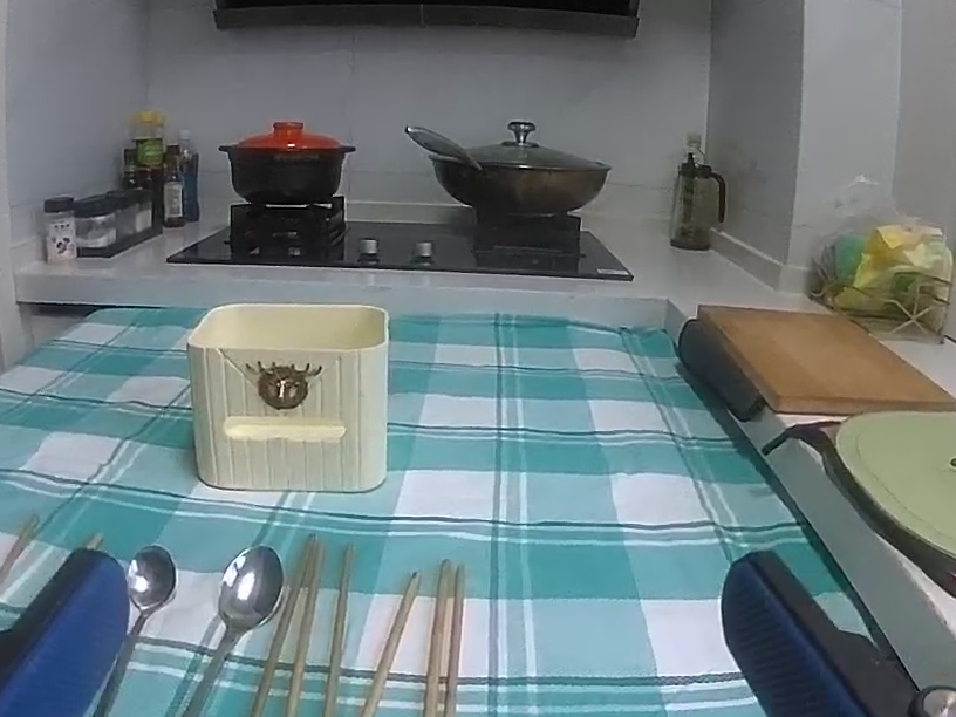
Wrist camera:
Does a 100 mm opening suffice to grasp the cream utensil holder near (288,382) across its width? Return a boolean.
False

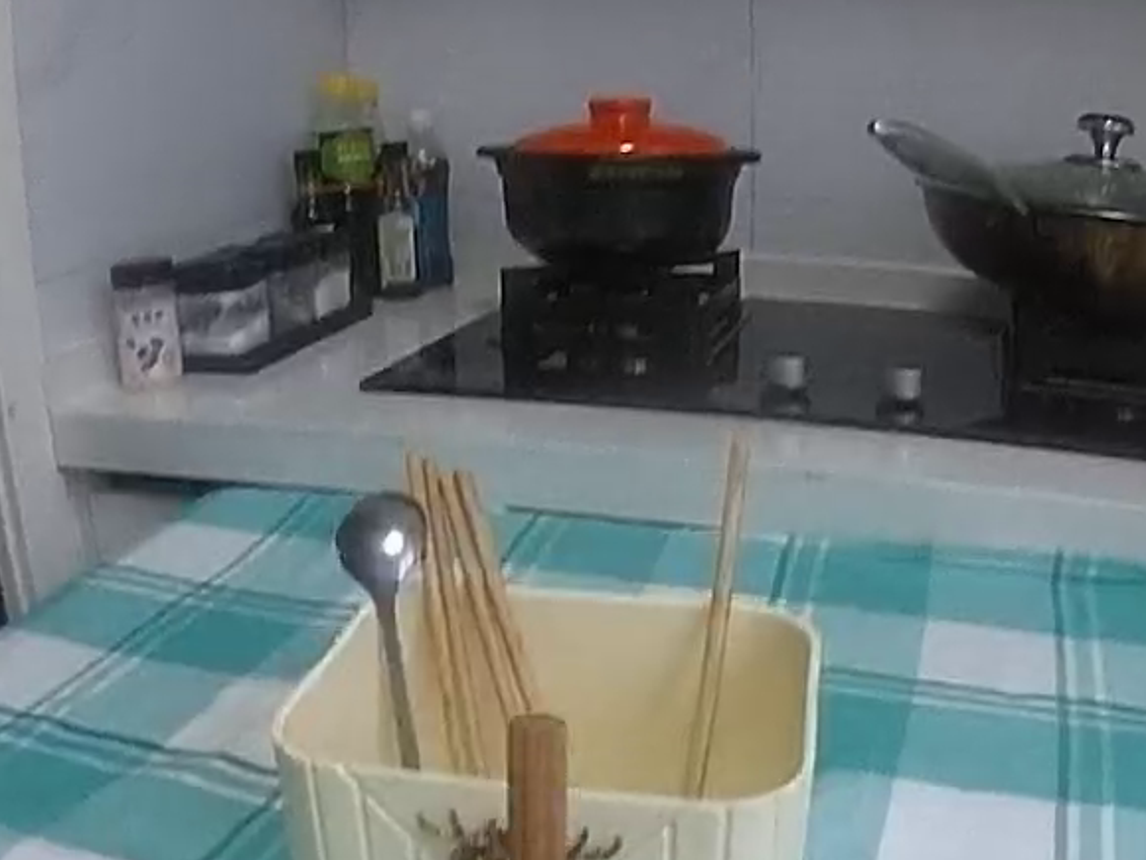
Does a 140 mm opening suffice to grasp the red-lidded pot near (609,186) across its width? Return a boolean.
False

